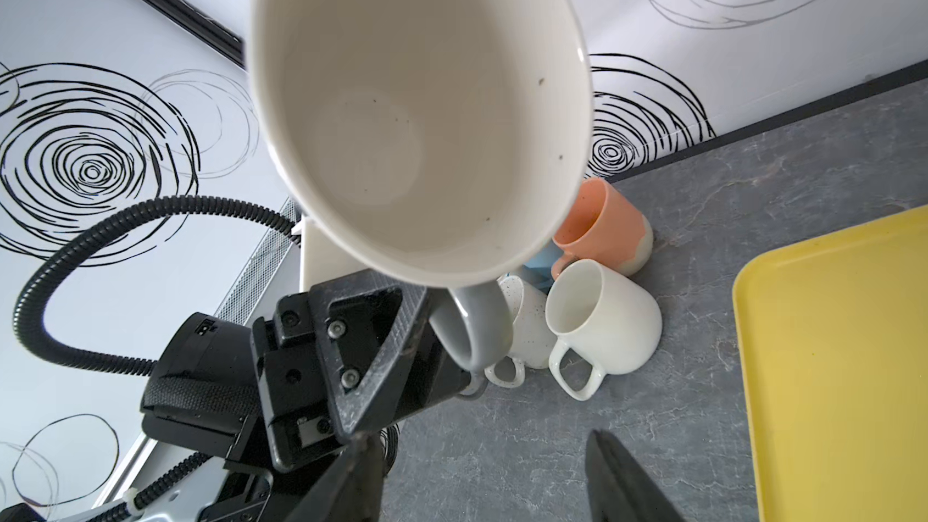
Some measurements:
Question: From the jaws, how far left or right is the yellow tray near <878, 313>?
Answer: right: 26.7 centimetres

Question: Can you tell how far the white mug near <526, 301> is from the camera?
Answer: 43.9 centimetres

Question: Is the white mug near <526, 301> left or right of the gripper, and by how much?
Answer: right: 5.5 centimetres

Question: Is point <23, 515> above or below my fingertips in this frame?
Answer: below

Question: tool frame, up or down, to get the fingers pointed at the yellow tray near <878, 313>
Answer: down

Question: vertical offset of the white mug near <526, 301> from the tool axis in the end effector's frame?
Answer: down: 17.3 centimetres

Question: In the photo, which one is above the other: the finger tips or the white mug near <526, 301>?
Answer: the white mug near <526, 301>

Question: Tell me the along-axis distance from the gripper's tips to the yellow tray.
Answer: 13.4 centimetres

